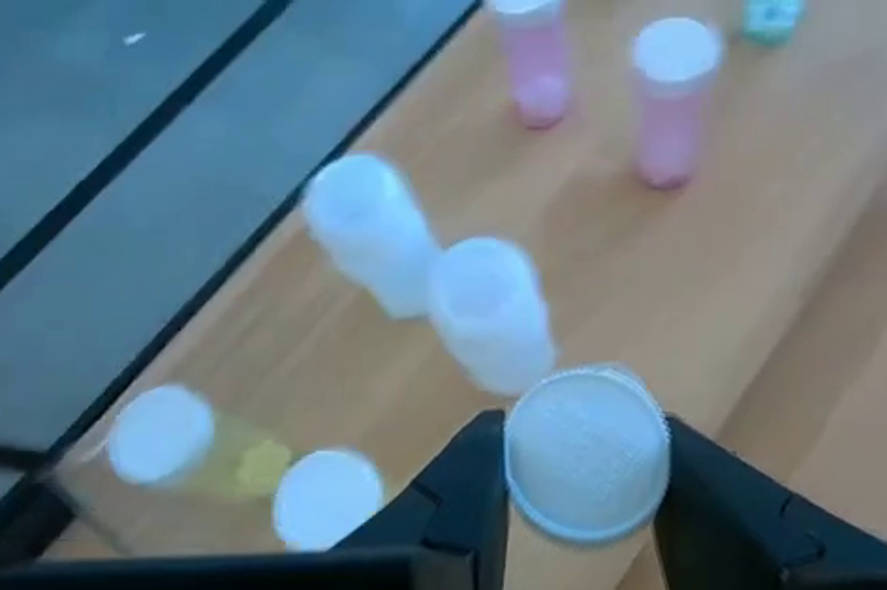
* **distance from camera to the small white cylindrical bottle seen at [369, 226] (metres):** 0.187
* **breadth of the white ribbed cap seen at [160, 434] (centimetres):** 2.8
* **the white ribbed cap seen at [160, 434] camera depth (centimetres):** 17.0
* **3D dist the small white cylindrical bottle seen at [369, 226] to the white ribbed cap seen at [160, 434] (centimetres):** 8.4
